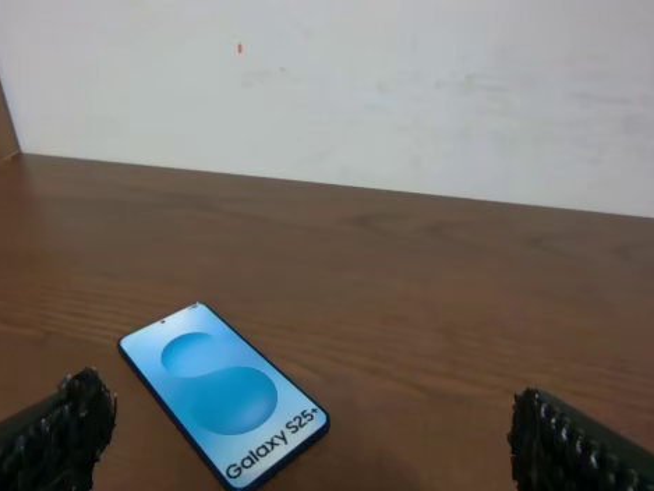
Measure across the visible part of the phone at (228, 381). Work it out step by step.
Physical span ≈ 7.4 cm
Edge pixels: (175, 424), (261, 355)
Span in pixels = √((261 − 175)² + (424 − 355)²) = 110 px
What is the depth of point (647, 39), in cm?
47.8
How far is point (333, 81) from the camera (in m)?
0.54
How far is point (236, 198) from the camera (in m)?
0.56
